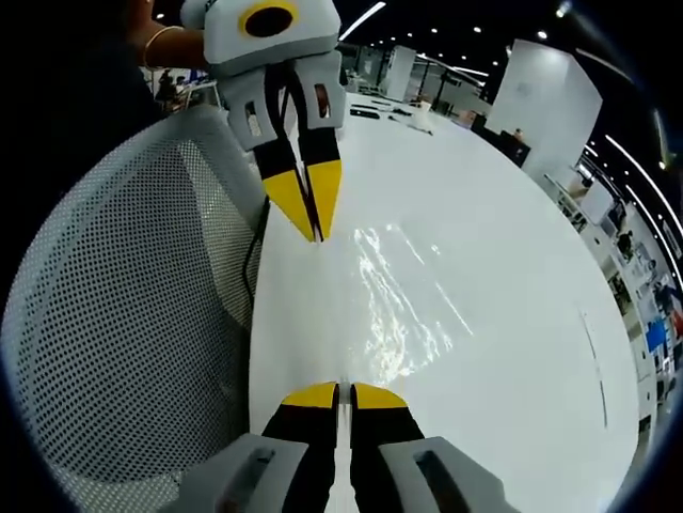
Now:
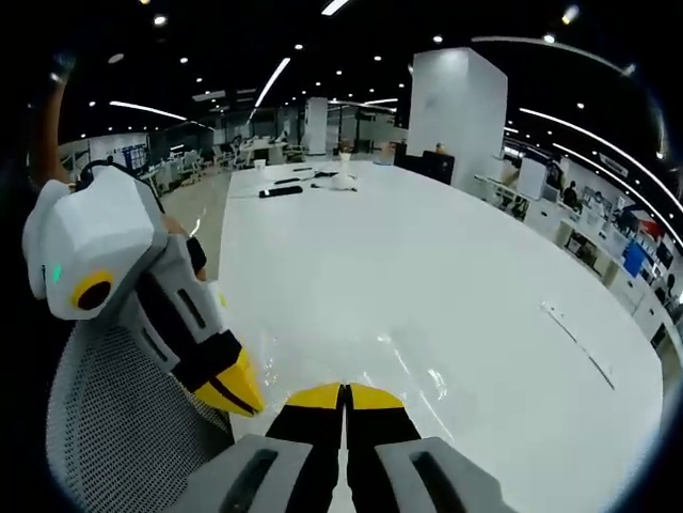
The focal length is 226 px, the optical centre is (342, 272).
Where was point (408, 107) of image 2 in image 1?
[497, 85]
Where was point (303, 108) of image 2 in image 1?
[389, 53]
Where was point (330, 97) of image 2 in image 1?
[419, 51]
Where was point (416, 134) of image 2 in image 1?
[499, 112]
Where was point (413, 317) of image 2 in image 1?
[467, 251]
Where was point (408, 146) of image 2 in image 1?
[487, 121]
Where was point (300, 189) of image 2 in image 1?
[377, 116]
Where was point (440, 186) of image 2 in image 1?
[511, 165]
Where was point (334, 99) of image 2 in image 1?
[423, 54]
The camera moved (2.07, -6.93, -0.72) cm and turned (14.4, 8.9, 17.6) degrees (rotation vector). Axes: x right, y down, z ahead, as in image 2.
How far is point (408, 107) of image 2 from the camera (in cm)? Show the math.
Match in image 1: (497, 85)
Lens distortion: too large to triangulate
Depth ≈ 253.3 cm
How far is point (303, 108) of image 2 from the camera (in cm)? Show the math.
Match in image 1: (389, 53)
Lens distortion: too large to triangulate
Depth ≈ 483.4 cm
